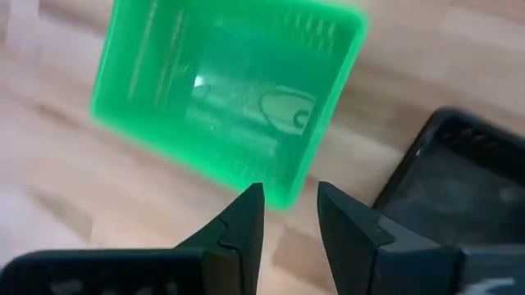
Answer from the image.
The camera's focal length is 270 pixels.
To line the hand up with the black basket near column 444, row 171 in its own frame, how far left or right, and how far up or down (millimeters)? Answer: 118 mm right, then 27 mm down
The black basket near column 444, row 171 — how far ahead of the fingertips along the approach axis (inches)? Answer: 3.1 in
